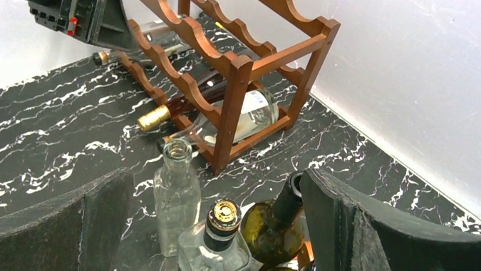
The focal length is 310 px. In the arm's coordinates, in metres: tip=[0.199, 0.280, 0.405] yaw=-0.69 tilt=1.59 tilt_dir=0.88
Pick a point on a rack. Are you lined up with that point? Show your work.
Rack: at (243, 70)
Going straight down, the gripper lands: below the picture
Gap right in the picture ~ 0.040 m
Gap up in the picture ~ 0.251 m
Picture right, in the arm's axes = (cos(yaw), sin(yaw)) = (cos(-0.69), sin(-0.69)) = (0.771, -0.637)
Picture up, in the arm's axes = (-sin(yaw), cos(yaw)) = (0.637, 0.771)
Move = gap right * picture right + gap up * picture up = 0.040 * (0.771, -0.637) + 0.251 * (0.637, 0.771) = (0.191, 0.168) m
New position = tip + move = (0.199, 0.280) + (0.191, 0.168) = (0.390, 0.448) m
Length of the move = sqrt(0.191**2 + 0.168**2) = 0.254 m
Lined up (within 0.02 m)? 0.254 >= 0.02, so no
